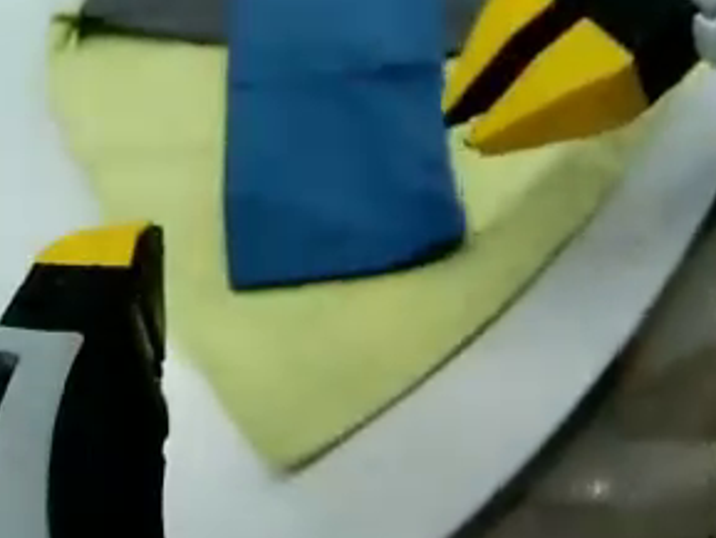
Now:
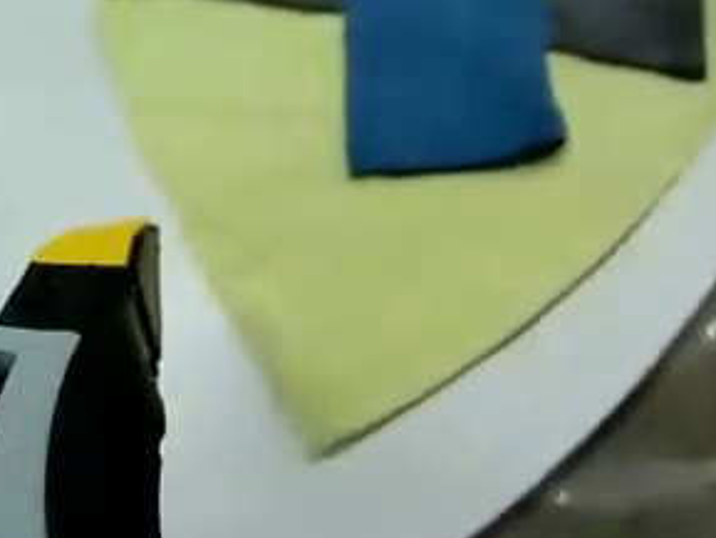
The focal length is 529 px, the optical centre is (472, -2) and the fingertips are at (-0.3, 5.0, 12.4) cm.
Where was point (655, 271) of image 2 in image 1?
[606, 267]
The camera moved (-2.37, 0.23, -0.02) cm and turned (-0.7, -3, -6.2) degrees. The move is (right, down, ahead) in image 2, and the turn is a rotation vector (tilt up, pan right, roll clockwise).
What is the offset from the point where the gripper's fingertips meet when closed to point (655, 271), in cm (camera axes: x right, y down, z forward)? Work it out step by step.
In image 1: (606, 267)
Lens distortion: too large to triangulate
Depth by eye ≈ 17.7 cm
Right of the camera ≈ 7.1 cm
Down from the camera ≈ 10.6 cm
Offset = (right, down, depth) - fingertips = (7.1, 10.6, 17.7) - (-0.3, 5.0, 12.4) = (7.4, 5.6, 5.3) cm
If I closed now, would that point be between the fingertips? no
